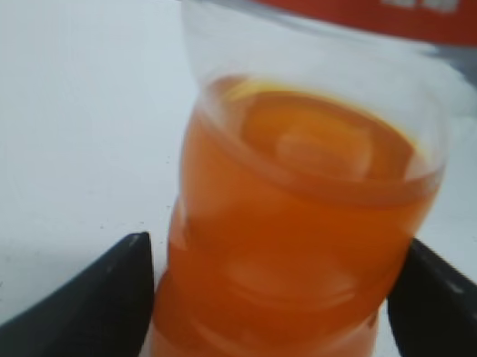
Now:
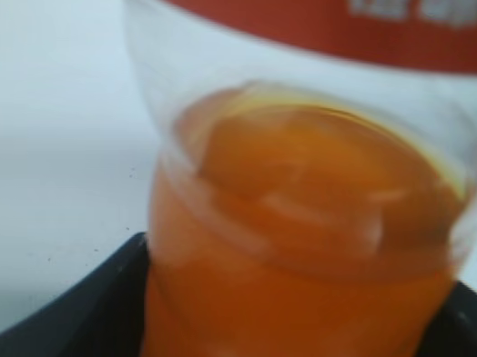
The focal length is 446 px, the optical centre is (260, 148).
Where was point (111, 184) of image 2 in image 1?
[159, 170]
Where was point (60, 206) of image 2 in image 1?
[116, 185]
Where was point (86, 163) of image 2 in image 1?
[136, 151]
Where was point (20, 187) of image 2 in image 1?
[79, 167]
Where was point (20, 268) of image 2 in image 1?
[86, 234]
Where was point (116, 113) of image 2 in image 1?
[159, 109]
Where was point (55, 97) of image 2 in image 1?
[103, 92]
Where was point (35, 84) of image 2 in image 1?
[84, 79]
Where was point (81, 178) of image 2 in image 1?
[132, 163]
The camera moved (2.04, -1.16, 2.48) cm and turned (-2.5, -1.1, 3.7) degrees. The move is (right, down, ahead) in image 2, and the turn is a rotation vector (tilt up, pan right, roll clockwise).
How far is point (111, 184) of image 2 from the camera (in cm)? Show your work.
In image 1: (159, 170)
Lens distortion: small
Corrected for the turn = (159, 170) rotated by (2.5, 1.1, -3.7) degrees = (169, 157)
Parallax in x = 169 - 111 = 58 px
Pixels from centre = 169 - 260 = -91 px
Depth = (focal length * move right - pixels from centre * move ahead) / parallax = (446 * 2.04 - (-91) * 2.48) / 58 = (909.84 - (-225.68)) / 58 = 1135.52 / 58 = 19.6 cm
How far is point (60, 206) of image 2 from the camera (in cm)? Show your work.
In image 1: (116, 185)
Lens distortion: small
Corrected for the turn = (116, 185) rotated by (2.5, 1.1, -3.7) degrees = (128, 174)
Parallax in x = 128 - 60 = 68 px
Pixels from centre = 128 - 260 = -132 px
Depth = (focal length * move right - pixels from centre * move ahead) / parallax = (446 * 2.04 - (-132) * 2.48) / 68 = (909.84 - (-327.36)) / 68 = 1237.2 / 68 = 18.2 cm
